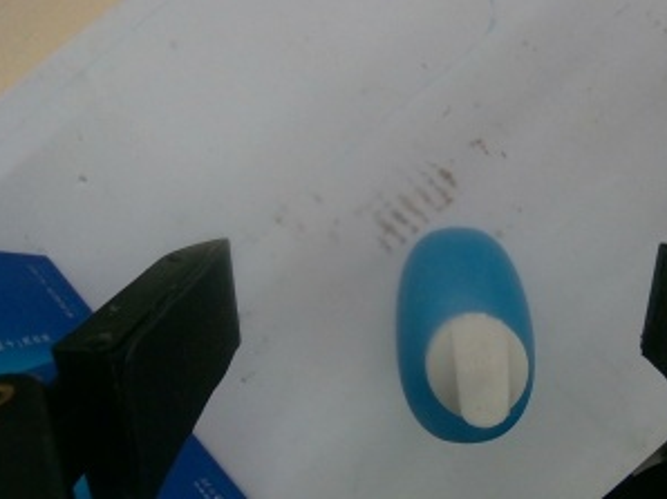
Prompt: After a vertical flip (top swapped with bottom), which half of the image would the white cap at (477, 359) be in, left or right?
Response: Right

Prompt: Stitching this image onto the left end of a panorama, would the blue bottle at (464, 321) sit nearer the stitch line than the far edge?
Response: Yes

